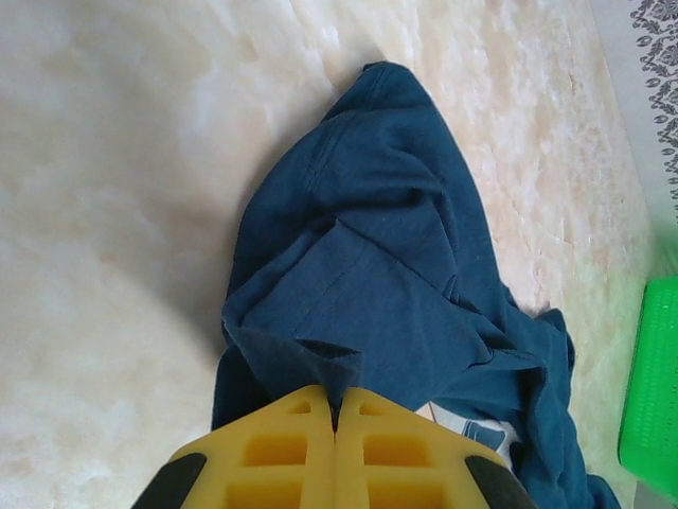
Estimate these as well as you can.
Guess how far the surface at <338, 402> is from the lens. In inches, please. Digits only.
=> 3
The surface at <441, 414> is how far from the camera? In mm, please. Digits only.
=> 289
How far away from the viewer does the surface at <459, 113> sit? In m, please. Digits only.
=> 0.31
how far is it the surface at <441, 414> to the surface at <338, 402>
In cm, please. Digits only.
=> 23
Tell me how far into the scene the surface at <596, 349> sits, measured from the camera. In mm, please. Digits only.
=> 525
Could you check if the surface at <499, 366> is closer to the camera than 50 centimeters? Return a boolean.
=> true
